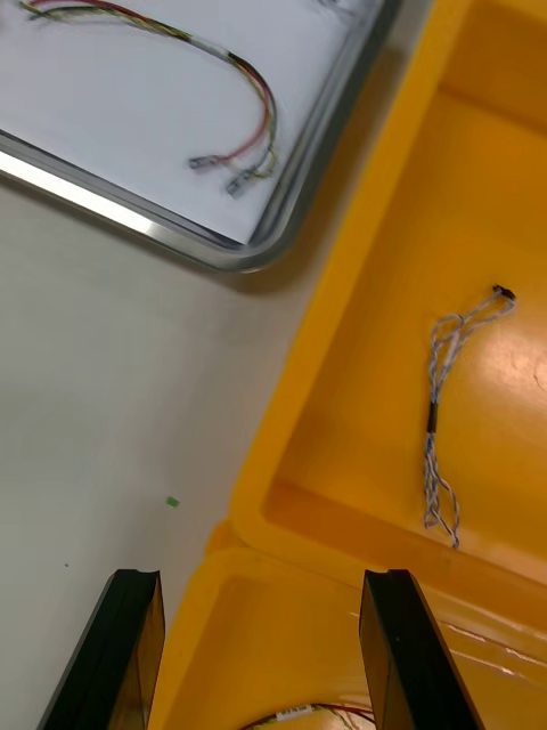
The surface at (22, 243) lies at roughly 278 mm from the camera.
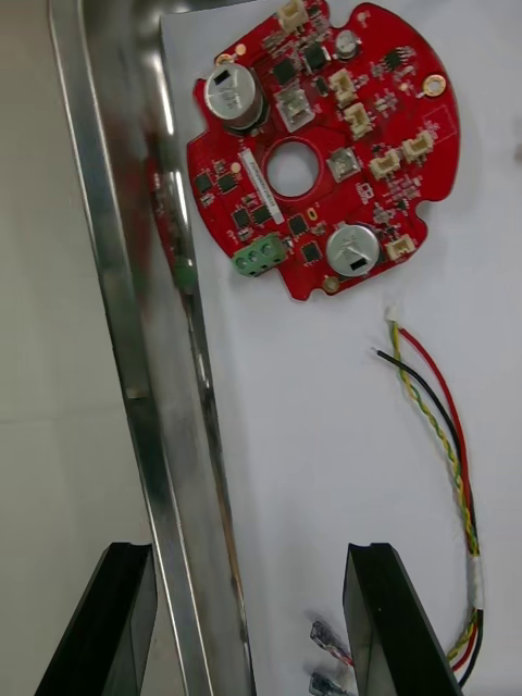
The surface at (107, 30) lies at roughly 132 mm from the camera.
